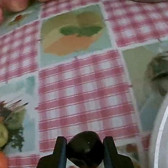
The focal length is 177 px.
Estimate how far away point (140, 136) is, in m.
0.18
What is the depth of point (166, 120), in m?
0.16
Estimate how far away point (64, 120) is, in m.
0.22
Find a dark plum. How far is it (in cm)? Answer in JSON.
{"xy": [84, 153], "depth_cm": 10.9}
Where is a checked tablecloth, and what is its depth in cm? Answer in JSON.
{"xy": [84, 83], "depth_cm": 23.2}
